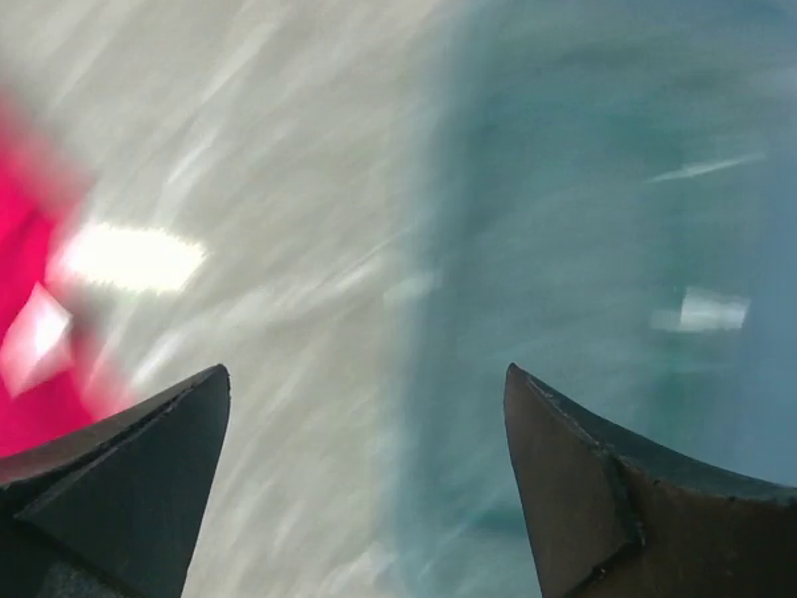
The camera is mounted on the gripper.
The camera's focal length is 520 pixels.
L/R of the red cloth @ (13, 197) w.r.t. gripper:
left
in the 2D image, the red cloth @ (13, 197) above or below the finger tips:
above
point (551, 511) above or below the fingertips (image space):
below
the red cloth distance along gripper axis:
0.16 m
